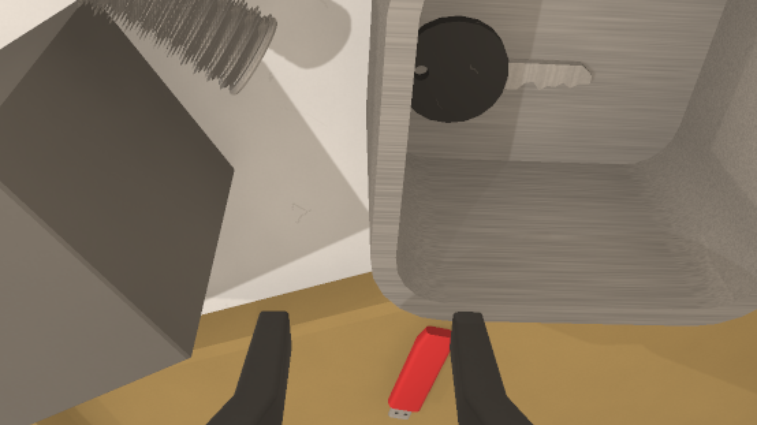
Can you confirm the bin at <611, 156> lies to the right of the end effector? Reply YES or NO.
YES
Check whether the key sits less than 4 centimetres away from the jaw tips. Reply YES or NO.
NO
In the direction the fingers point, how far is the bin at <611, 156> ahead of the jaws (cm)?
7.2
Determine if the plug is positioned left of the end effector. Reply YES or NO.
NO
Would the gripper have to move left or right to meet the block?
left
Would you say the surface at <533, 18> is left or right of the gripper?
right
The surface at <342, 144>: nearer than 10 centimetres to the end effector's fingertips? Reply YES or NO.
YES
